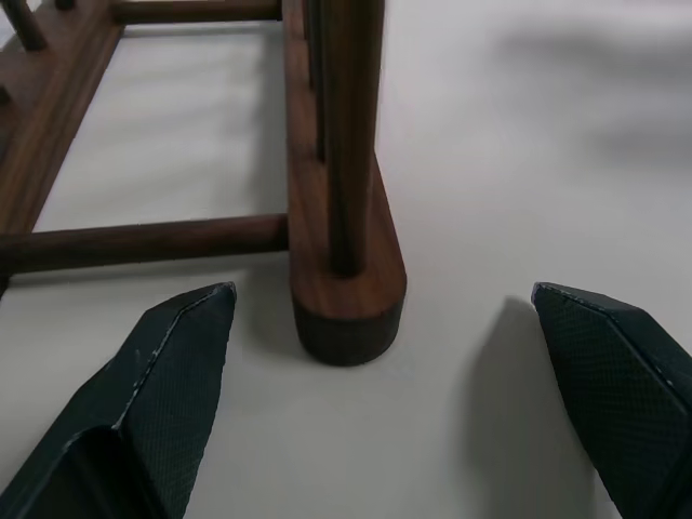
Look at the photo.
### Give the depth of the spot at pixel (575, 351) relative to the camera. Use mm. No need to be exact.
82

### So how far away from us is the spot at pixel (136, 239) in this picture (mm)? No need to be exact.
106

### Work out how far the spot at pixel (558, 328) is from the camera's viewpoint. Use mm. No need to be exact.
89

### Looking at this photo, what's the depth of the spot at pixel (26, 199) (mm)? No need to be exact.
123

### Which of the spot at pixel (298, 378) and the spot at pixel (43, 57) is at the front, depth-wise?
spot at pixel (298, 378)

